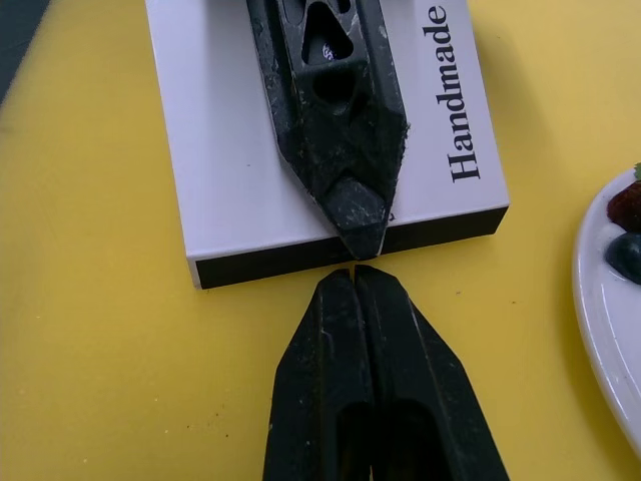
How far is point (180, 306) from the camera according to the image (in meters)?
0.097

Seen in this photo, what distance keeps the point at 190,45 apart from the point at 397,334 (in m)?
0.082

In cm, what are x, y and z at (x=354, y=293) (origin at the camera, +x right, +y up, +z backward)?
(0.7, -1.2, -8.5)

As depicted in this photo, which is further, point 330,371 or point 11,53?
point 11,53

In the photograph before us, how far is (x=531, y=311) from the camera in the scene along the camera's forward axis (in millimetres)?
104

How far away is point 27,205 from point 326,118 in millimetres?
85

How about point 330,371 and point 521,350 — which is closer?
point 330,371

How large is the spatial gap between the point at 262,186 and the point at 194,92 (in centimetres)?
2.8

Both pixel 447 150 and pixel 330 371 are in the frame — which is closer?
pixel 330 371

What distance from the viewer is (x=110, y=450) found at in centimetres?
8.3

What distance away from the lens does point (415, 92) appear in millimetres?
101

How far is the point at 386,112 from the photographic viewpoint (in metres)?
0.083

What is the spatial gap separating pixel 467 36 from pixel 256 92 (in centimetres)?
6.0

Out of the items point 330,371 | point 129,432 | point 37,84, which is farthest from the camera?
point 37,84

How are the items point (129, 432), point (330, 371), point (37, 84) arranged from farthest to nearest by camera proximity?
point (37, 84) → point (129, 432) → point (330, 371)

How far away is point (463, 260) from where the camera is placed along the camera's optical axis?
0.107 metres

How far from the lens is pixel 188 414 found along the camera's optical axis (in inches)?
3.43

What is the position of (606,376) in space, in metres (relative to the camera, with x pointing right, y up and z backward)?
(0.066, -0.032, -0.090)

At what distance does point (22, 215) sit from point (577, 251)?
0.488 feet

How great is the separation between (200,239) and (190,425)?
41mm

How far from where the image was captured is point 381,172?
0.085 metres

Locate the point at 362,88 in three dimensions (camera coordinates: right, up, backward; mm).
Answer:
(8, 32, -82)

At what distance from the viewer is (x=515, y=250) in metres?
0.111
